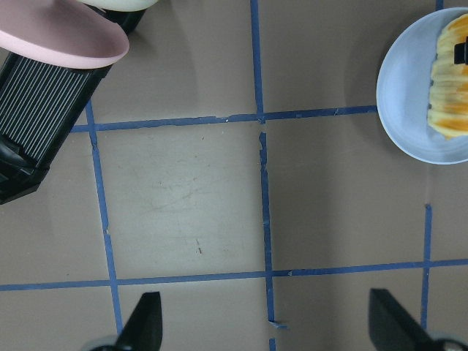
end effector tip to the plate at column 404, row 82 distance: 42 cm
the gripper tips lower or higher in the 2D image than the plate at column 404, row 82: lower
